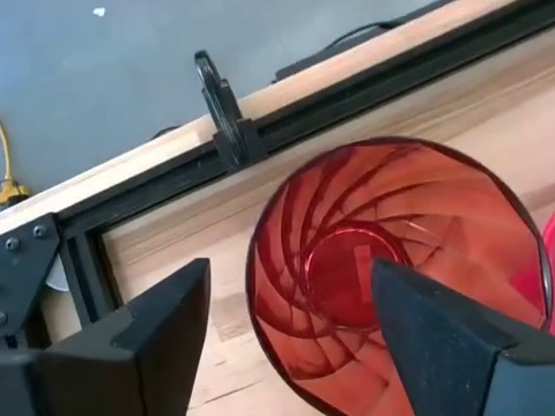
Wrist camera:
Q1. What's the depth of the surface at (461,301) in this frame? Reply in plain English.
A1. 79 mm.

Q2. What's farther from the viewpoint: the surface at (271,95) or the surface at (171,312)? Reply in plain English.
A2. The surface at (271,95) is further.

Q3. Camera-to-surface at (215,222) range? Reply in plain English.
A3. It's about 237 mm away.

Q4. Checking: how far is the surface at (547,95) from my camera right now? Reply in plain English.
A4. Its depth is about 229 mm.

Q5. Depth to the surface at (417,23), please. Reply in plain English.
A5. I'd estimate 233 mm.

Q6. From this vantage point, how far off is the surface at (95,224)? Reply in plain English.
A6. Around 236 mm.

